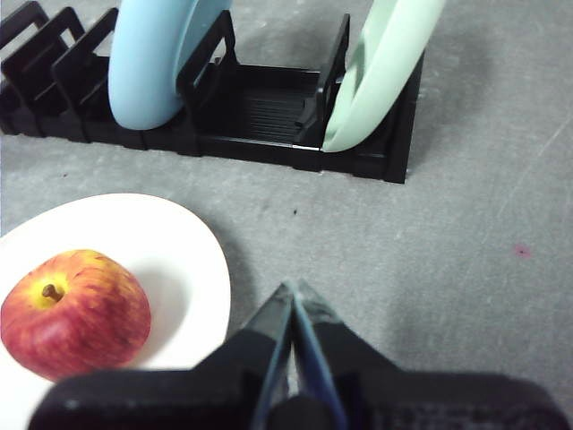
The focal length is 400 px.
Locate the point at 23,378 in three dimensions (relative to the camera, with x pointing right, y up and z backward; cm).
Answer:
(-16.5, -10.1, -24.7)

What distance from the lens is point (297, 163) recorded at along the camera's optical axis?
336 millimetres

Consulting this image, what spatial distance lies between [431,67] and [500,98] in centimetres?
7.4

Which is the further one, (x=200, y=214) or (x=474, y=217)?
(x=200, y=214)

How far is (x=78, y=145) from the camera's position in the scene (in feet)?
1.283

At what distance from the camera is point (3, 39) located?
1.270ft

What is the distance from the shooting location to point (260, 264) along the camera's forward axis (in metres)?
0.290

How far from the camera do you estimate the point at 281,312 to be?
0.346 ft

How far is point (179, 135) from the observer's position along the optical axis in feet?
1.146

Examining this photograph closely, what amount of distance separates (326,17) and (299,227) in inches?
12.05

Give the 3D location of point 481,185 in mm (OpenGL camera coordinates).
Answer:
(142, 21, -306)

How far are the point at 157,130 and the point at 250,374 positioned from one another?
1.066 feet

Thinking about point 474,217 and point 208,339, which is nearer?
point 208,339

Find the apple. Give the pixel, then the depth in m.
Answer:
(72,312), 0.203 m

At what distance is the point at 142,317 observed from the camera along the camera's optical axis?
9.48 inches

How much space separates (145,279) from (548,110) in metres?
0.355

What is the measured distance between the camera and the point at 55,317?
20.2cm
